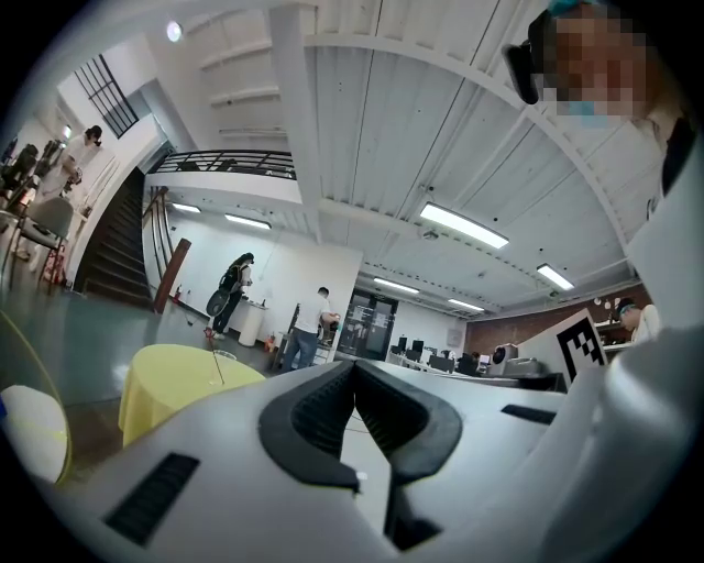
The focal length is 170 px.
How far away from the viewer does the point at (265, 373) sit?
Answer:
approx. 207 centimetres
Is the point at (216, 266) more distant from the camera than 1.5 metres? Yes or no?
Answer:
yes
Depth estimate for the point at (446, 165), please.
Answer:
approx. 132 centimetres
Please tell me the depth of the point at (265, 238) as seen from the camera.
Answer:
approx. 336 centimetres
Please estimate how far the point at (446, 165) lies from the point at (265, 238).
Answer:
approx. 348 centimetres
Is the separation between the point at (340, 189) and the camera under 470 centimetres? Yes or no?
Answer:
yes
